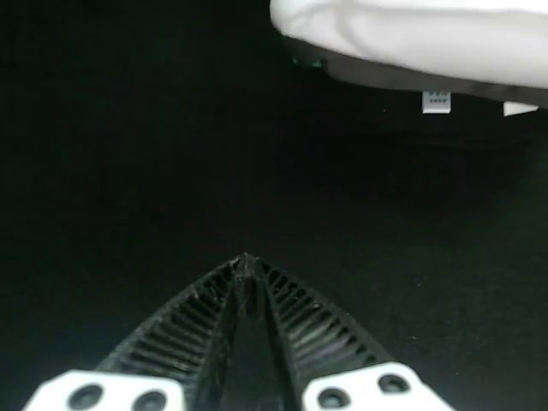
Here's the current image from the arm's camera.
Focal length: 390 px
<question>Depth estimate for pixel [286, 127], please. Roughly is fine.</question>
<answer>21 cm from the camera.</answer>
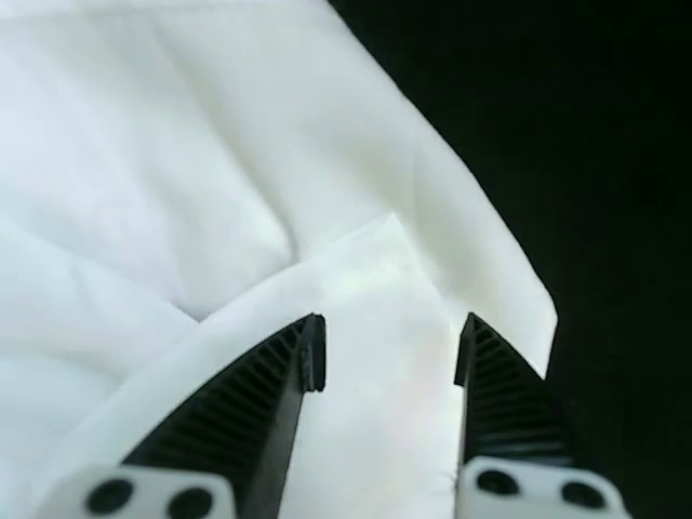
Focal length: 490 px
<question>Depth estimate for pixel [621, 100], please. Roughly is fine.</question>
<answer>15 cm from the camera.</answer>
